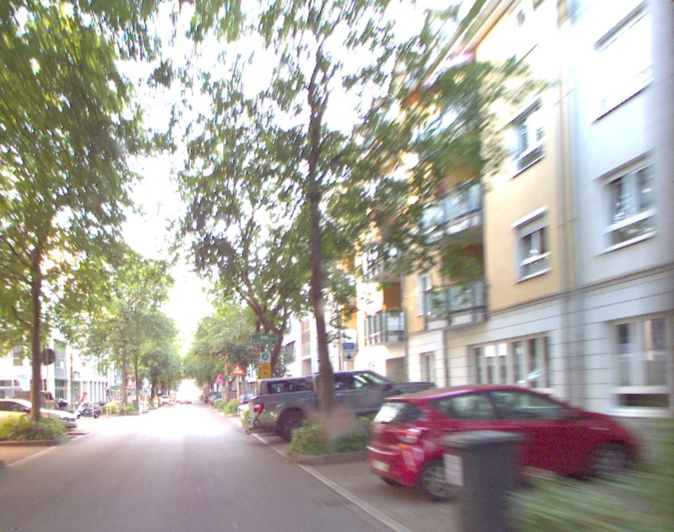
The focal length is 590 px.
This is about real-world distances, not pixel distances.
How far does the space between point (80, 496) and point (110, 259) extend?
6800 millimetres

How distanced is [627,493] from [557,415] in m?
4.55

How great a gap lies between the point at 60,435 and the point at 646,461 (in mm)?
18013

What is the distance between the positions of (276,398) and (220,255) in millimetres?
6221

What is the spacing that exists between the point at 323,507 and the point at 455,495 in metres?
1.93

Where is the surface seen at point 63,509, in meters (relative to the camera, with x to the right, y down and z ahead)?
(-3.62, 3.16, 6.96)

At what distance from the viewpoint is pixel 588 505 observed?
14.8 feet

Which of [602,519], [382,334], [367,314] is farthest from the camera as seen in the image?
[367,314]

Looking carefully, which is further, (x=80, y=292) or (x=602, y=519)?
(x=80, y=292)

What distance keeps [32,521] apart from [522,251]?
14.9m

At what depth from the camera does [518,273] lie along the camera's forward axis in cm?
1796

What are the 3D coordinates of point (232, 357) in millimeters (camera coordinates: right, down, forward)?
(-6378, 5350, 35721)

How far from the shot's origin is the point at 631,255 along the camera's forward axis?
13.9 metres

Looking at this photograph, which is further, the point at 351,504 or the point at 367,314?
the point at 367,314

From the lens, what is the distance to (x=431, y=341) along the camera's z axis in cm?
2315

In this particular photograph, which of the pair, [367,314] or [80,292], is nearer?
[80,292]

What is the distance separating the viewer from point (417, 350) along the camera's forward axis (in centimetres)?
2437

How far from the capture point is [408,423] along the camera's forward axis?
27.1 ft

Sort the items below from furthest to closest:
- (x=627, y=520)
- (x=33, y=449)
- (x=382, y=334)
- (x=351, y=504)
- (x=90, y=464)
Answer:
(x=382, y=334), (x=33, y=449), (x=90, y=464), (x=351, y=504), (x=627, y=520)

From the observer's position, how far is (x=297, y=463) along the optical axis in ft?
40.2

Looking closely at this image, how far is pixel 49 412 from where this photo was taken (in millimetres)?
18546

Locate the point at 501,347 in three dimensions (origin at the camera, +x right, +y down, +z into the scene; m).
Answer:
(4.63, 2.47, 19.02)

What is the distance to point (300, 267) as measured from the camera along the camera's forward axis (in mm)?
16205
